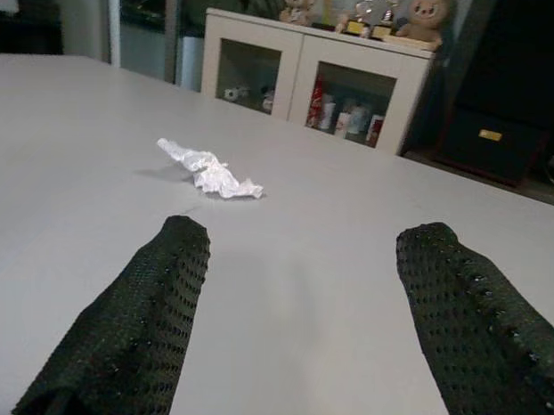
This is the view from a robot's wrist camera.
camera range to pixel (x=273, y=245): 30.1 cm
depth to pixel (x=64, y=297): 21.0 cm
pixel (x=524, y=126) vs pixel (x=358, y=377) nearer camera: Pixel (x=358, y=377)
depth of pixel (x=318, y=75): 106.2 cm
